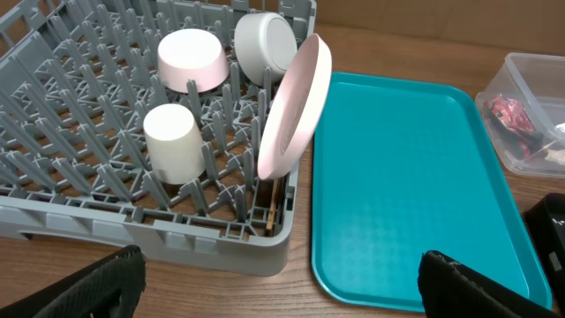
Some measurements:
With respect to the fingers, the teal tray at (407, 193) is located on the right.
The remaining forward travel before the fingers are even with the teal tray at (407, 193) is 297 mm.
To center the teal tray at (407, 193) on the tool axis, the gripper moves 188 mm to the right and 165 mm down.
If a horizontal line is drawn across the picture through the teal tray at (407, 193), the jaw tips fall below it.
